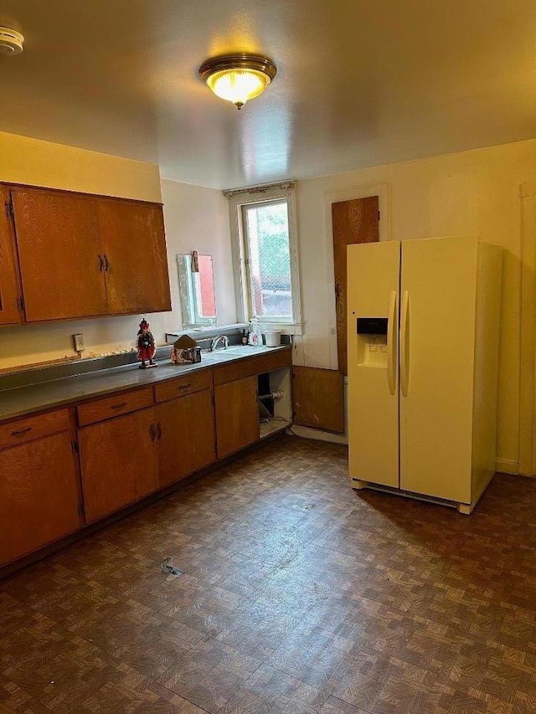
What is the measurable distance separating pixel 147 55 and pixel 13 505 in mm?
2209

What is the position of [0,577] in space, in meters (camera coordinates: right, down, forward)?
(-1.41, 1.16, 2.60)

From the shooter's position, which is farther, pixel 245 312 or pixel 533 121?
pixel 245 312

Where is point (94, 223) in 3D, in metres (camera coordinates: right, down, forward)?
(-1.13, -0.87, 3.20)

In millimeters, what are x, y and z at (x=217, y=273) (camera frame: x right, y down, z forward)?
(-495, -818, 4816)

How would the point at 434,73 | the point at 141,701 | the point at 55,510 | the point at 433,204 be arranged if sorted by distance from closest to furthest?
the point at 141,701 → the point at 434,73 → the point at 55,510 → the point at 433,204

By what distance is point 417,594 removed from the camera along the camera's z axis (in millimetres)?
2338

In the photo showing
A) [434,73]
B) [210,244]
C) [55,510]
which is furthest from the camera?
[210,244]

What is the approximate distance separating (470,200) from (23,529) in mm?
3644

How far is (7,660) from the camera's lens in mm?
2049

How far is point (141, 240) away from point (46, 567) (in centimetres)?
218

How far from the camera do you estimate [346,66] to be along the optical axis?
2131mm

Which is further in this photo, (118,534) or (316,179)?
(316,179)

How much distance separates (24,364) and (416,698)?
2.72 m

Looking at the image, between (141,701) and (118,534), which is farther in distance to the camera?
(118,534)

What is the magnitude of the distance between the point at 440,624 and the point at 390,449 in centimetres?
132

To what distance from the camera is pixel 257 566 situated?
264cm

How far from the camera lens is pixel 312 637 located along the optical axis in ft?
6.84

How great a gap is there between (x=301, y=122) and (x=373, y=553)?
8.11 feet

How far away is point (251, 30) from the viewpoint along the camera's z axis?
5.90 feet

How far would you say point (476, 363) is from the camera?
302 cm

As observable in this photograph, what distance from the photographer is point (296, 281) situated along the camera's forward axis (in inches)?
183

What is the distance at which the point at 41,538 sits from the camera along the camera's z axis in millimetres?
2689
